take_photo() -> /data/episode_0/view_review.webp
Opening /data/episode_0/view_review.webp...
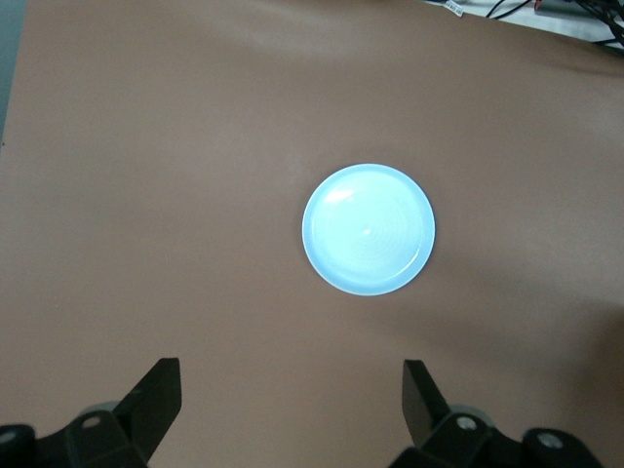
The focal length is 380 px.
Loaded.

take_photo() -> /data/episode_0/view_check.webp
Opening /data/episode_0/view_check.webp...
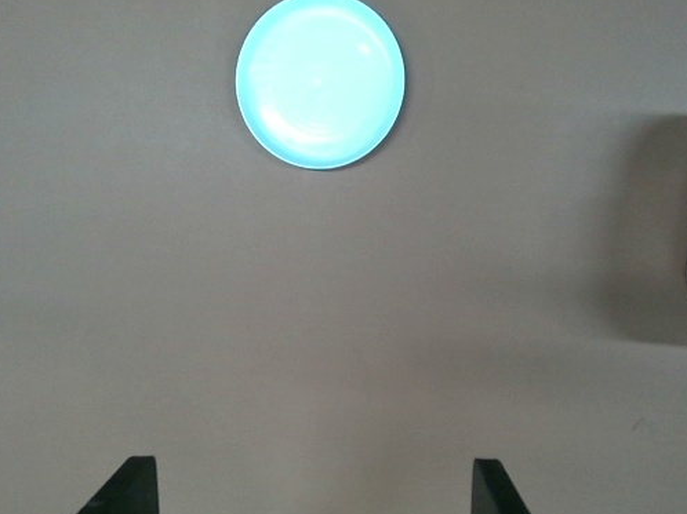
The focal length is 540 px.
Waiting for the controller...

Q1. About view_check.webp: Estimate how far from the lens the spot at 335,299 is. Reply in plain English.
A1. The spot at 335,299 is at a depth of 0.639 meters.

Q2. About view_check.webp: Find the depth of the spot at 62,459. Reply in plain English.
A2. The distance between the camera and the spot at 62,459 comes out to 0.694 meters.

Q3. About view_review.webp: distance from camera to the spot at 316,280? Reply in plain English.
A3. The depth at the spot at 316,280 is 0.569 meters.

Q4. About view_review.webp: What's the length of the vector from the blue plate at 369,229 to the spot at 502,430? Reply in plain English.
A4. Taking depth into account, the blue plate at 369,229 and the spot at 502,430 are 0.349 meters apart.

